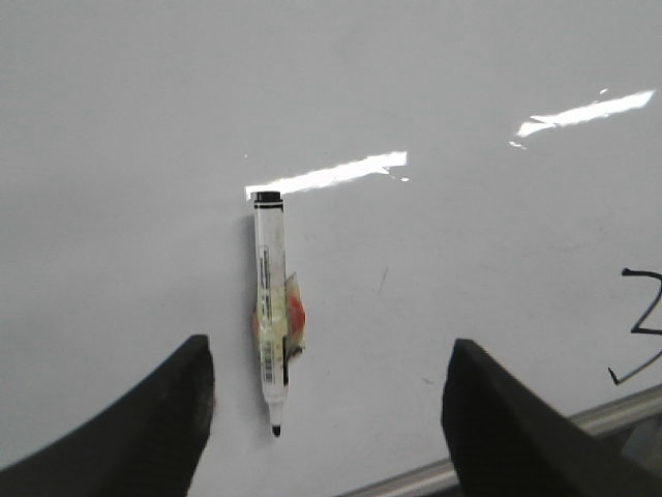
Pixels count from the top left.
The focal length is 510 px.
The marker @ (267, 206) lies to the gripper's left.
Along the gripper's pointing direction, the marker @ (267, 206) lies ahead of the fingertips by 6.0 inches.
